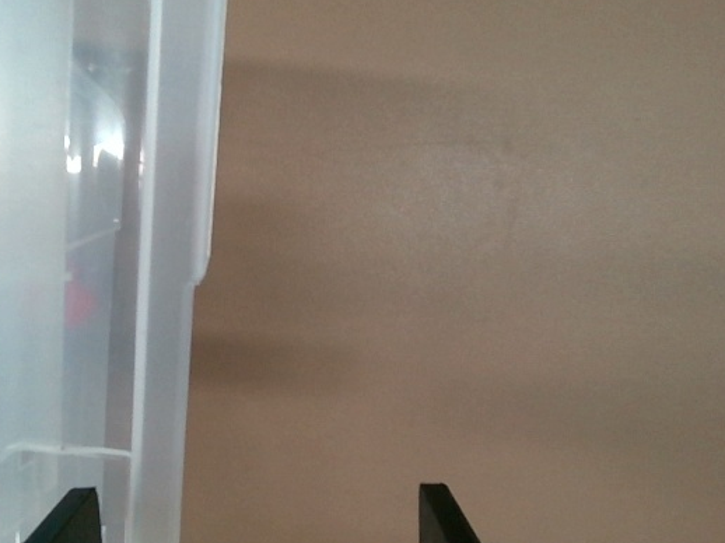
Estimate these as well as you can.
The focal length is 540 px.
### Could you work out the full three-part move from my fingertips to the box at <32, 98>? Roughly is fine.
Travel 0.12 metres left, 0.14 metres up and 0.12 metres forward.

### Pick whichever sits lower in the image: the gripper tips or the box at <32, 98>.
In the image, the gripper tips appear lower than the box at <32, 98>.

